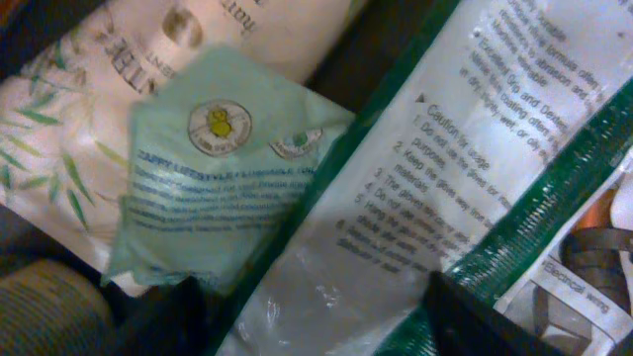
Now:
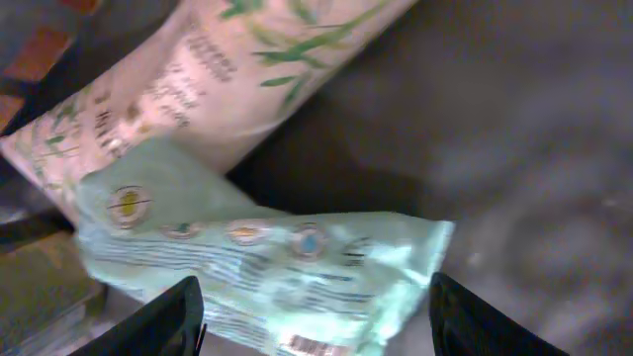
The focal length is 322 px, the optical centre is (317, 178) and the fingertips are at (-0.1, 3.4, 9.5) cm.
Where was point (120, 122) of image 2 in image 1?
[155, 39]
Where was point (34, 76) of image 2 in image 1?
out of view
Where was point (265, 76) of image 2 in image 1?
out of view
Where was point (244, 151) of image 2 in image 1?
[315, 67]
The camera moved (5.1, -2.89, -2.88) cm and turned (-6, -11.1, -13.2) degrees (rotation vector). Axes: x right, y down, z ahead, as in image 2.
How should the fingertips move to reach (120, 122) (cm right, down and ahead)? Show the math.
In image 1: (155, 39)
Lens distortion: small
With the camera's turn undone = (155, 39) rotated by (6, 11.1, 13.2) degrees = (258, -19)
Shift in y = -19 - 122 = -141 px
Pixels from centre = -19 - 178 = -197 px
Depth = (focal length * move down - pixels from centre * move ahead) / shift = (322 * (-2.89) - (-197) * (-2.88)) / (-141) = (-930.58 - 567.36) / (-141) = -1497.94 / (-141) = 10.6 cm
Right of the camera = (x - centre x) * depth / focal length = (120 - 317) * 10.6 / 322 = -6.5 cm
Down from the camera = (y - centre y) * depth / focal length = (122 - 178) * 10.6 / 322 = -1.8 cm
From the fingertips = (right, down, depth) - fingertips = (-6.5, -1.8, 10.6) - (-0.1, 3.4, 9.5) = (-6.4, -5.2, 1.1) cm
Would the fingertips close on that exact spot? no
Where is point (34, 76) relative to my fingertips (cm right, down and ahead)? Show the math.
In image 1: out of view, so can't triangulate
Depth by eye ≈ 12.4 cm
Right of the camera = (x - centre x) * depth / focal length = (34 - 317) * 12.4 / 322 = -10.9 cm
Down from the camera = (y - centre y) * depth / focal length = (76 - 178) * 12.4 / 322 = -3.9 cm
From the fingertips = (right, down, depth) - fingertips = (-10.9, -3.9, 12.4) - (-0.1, 3.4, 9.5) = (-10.8, -7.3, 2.9) cm
Would the fingertips close on that exact spot? no
